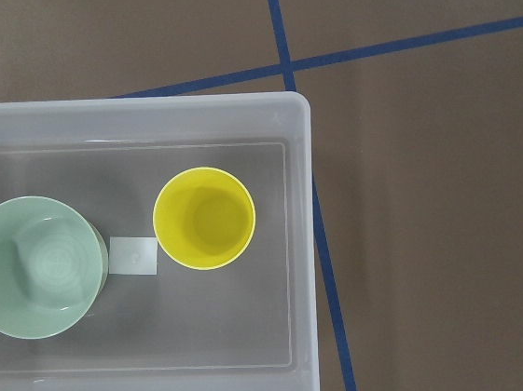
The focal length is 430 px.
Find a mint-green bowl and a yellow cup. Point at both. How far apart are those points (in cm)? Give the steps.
Mint-green bowl: at (36, 257), depth: about 40.2 cm
Yellow cup: at (204, 208), depth: about 39.9 cm
Offset across the image: about 16.2 cm
Depth offset = 40.2 - 39.9 = 0.3 cm
Distance = sqrt(offset across the image^2 + depth offset^2) = sqrt(16.2^2 + 0.3^2) = 16.2 cm
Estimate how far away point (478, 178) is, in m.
0.399
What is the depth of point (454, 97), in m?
0.403
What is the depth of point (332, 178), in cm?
40.2
